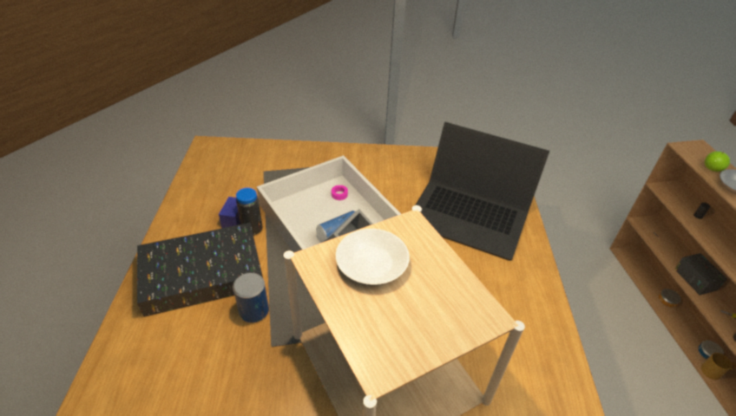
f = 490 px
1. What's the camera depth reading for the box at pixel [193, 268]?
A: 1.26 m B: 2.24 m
A
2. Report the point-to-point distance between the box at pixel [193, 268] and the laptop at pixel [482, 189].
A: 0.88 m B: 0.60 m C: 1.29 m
A
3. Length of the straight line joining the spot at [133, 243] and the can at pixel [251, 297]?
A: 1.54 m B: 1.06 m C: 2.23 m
A
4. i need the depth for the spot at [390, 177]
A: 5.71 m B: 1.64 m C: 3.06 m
B
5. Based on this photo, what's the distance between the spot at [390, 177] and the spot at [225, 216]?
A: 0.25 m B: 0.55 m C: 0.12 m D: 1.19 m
B
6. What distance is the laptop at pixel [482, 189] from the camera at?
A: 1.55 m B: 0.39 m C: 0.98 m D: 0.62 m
A
